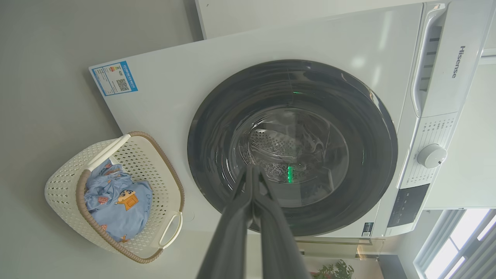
Ignore everything else; how wide is the blue sticker at pixel (112, 74)?
6.7cm
Ignore everything else; how wide is the basket?
30.7cm
